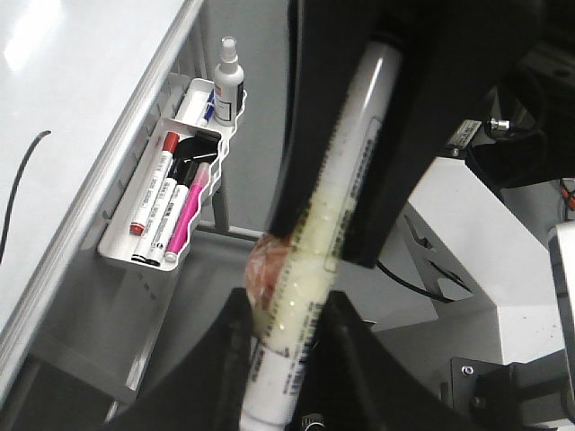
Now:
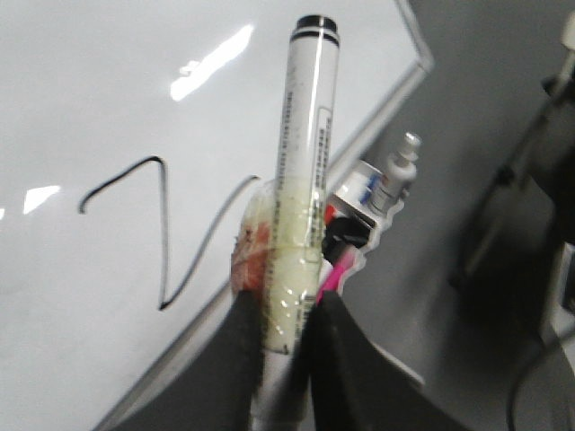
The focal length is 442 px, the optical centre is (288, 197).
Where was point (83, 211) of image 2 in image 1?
out of view
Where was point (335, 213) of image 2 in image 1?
[178, 137]
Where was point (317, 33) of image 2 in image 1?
moved
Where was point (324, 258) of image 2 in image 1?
[180, 183]
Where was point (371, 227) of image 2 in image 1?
[218, 139]
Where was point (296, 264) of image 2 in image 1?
moved
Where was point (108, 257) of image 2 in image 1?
out of view
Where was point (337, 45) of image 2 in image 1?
moved
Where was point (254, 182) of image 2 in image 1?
[46, 135]
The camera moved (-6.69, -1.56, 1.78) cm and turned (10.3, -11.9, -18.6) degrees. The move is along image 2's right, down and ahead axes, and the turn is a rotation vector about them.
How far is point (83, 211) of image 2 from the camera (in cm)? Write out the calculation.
In image 1: out of view, so can't triangulate
Estimated depth ≈ 25.9 cm
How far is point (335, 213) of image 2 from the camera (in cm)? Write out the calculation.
In image 1: (178, 137)
Lens distortion: small
Corrected for the turn = (178, 137) rotated by (-10.3, 11.9, 18.6) degrees = (283, 200)
Disparity in x = 283 - 335 = -52 px
Pixels from centre = 283 - 288 = -5 px
Depth = (focal length * move right - pixels from centre * move ahead) / disparity = (442 * (-6.69) - (-5) * 1.78) / (-52) = (-2956.98 - (-8.9)) / (-52) = -2948.08 / (-52) = 56.7 cm
